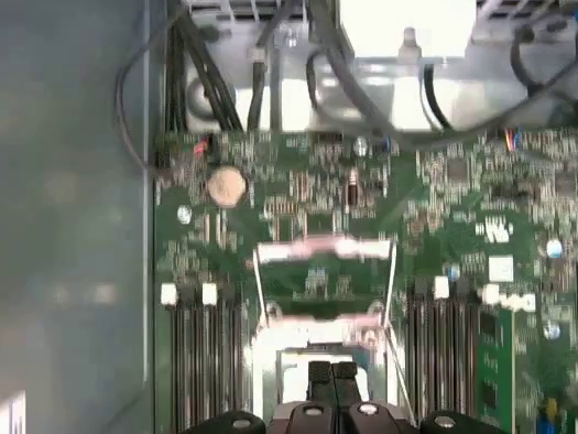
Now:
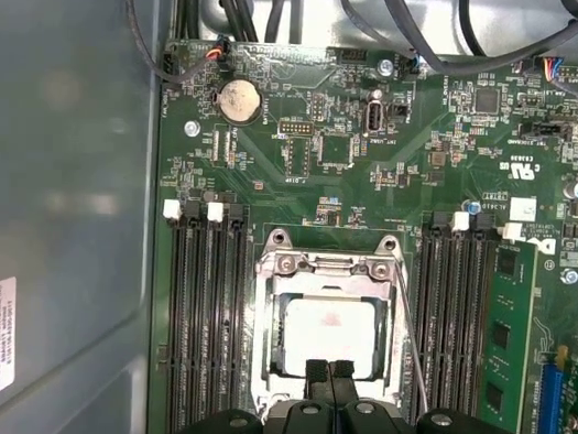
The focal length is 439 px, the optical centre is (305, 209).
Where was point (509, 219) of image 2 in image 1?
[488, 279]
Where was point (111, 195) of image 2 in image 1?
[111, 290]
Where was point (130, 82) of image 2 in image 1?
[124, 182]
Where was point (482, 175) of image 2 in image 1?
[459, 240]
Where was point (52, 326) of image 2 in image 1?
[59, 429]
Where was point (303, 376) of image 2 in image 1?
out of view
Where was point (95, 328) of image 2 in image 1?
[100, 420]
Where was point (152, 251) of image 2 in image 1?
[152, 332]
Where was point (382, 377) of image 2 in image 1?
out of view
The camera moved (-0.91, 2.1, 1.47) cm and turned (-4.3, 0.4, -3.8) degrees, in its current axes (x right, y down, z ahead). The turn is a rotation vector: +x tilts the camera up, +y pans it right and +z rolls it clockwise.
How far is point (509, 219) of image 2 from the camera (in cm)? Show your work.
Same point in image 1: (488, 279)
Lens distortion: small
Corrected for the turn = (488, 279) rotated by (4.3, -0.4, 3.8) degrees = (479, 257)
Shift in y = 257 − 219 = 38 px
Pixels from centre = 257 − 209 = 48 px
Depth = (focal length × move down − pixels from centre × move ahead) ÷ shift = (439 × 2.1 − 48 × 1.47) ÷ 38 = (921.9 − 70.56) ÷ 38 = 851.34 ÷ 38 = 22.4 cm
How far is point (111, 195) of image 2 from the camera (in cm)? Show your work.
Same point in image 1: (111, 290)
Lens distortion: small
Corrected for the turn = (111, 290) rotated by (4.3, -0.4, 3.8) degrees = (105, 244)
Shift in y = 244 − 195 = 49 px
Pixels from centre = 244 − 209 = 35 px
Depth = (focal length × move down − pixels from centre × move ahead) ÷ shift = (439 × 2.1 − 35 × 1.47) ÷ 49 = (921.9 − 51.45) ÷ 49 = 870.45 ÷ 49 = 17.8 cm
